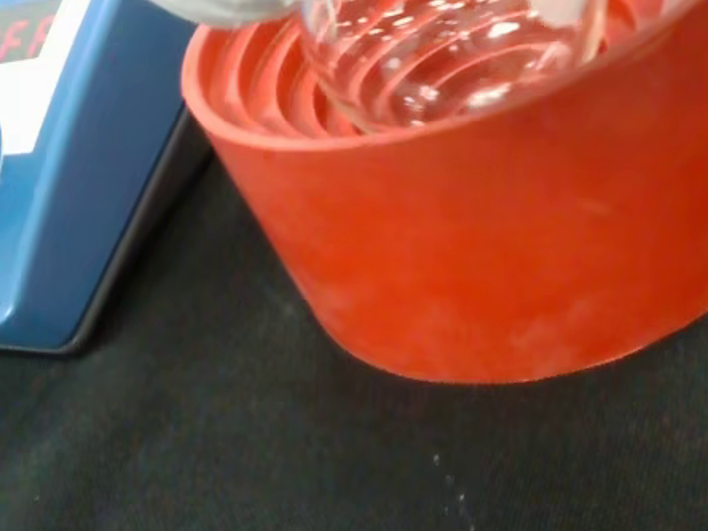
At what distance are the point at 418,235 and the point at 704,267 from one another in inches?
1.68

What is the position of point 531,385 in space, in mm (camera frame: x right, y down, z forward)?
(28, 19, 153)

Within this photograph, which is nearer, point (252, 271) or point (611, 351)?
point (611, 351)

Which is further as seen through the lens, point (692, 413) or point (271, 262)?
point (271, 262)

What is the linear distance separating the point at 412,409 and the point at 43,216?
7.9cm

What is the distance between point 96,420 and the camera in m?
0.185

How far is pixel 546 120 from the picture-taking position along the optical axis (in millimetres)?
123

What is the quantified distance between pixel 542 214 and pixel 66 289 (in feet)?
0.321

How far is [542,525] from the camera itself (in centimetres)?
13.5

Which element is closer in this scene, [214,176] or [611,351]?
[611,351]

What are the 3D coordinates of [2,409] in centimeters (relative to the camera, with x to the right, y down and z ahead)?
(-7.2, 2.9, 19.8)

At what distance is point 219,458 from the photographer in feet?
0.545

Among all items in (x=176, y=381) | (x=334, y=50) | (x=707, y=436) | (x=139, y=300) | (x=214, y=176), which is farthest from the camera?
(x=214, y=176)

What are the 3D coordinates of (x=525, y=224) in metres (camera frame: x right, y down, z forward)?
(0.023, -0.006, 0.134)

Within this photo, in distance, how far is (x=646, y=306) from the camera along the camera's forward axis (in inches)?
5.74

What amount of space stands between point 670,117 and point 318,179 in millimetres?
48

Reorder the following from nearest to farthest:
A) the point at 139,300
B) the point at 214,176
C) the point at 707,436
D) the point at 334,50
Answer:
the point at 707,436, the point at 334,50, the point at 139,300, the point at 214,176

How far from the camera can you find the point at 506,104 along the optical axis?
0.122m

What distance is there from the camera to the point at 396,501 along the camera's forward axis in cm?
14.7

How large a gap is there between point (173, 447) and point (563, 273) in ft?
0.251

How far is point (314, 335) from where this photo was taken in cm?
17.9

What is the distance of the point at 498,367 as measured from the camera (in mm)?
154

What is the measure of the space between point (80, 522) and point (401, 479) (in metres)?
0.059
